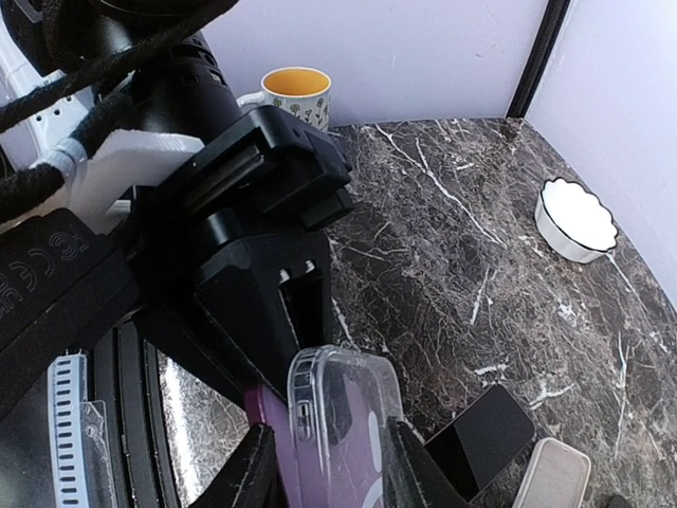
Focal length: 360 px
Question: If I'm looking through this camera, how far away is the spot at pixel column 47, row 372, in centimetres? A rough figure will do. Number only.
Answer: 28

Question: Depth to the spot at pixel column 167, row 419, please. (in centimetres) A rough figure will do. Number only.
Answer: 28

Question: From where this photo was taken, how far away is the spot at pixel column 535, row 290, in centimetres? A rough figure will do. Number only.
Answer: 39

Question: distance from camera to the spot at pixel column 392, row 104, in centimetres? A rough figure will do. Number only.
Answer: 61

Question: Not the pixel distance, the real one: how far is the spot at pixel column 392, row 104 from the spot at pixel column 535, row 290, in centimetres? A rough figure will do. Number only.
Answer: 41

